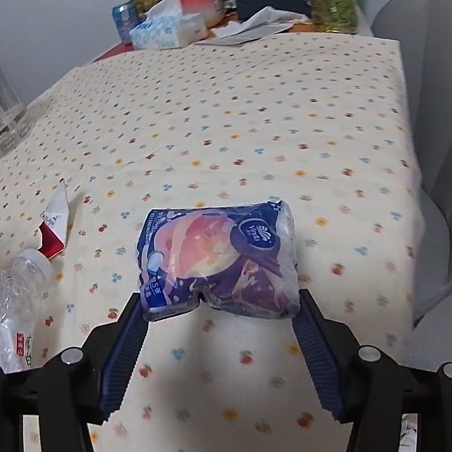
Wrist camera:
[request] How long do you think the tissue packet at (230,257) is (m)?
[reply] 0.062 meters.
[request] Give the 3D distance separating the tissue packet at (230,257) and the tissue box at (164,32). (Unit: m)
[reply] 0.532 meters.
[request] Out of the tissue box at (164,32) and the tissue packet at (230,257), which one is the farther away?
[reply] The tissue box.
